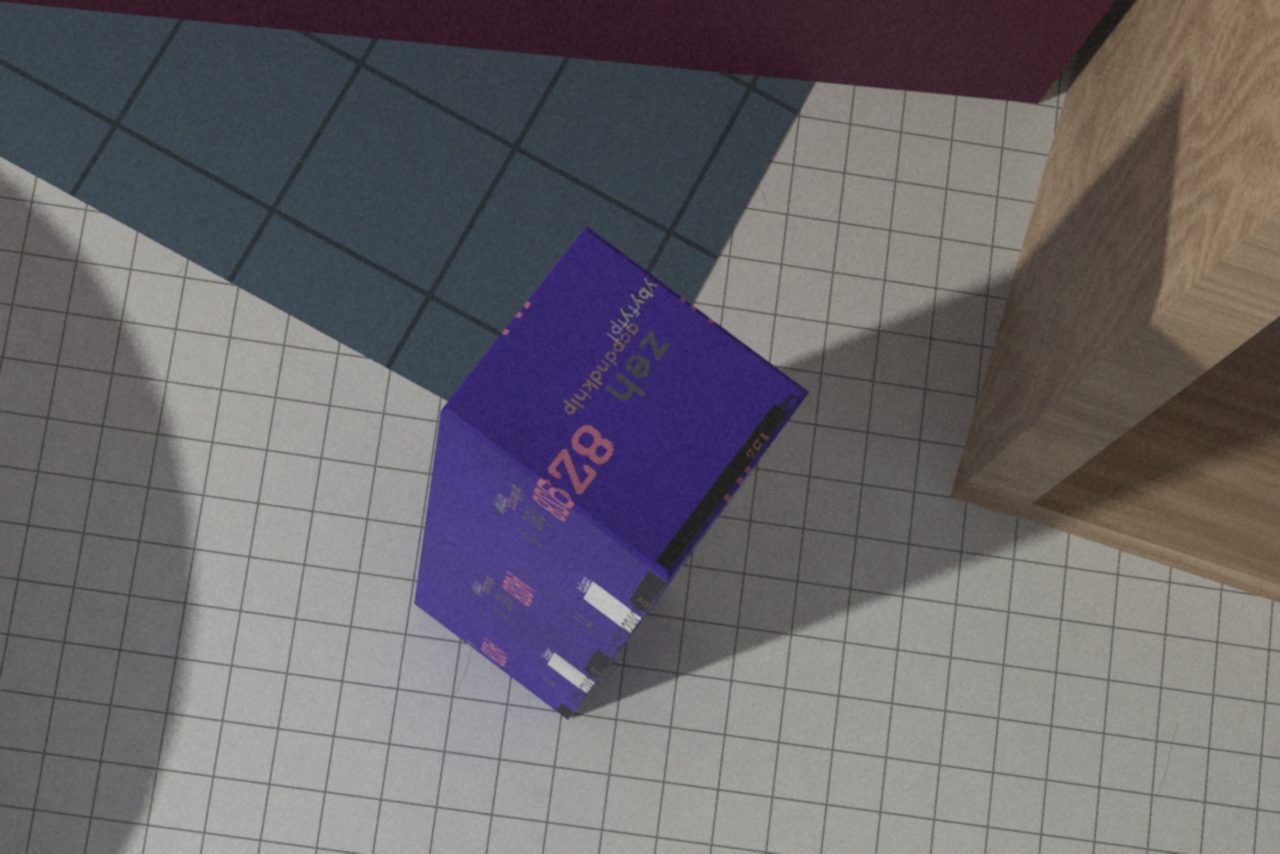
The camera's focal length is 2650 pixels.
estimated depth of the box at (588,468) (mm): 401
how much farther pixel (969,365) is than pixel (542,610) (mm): 126
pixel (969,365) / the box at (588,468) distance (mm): 233
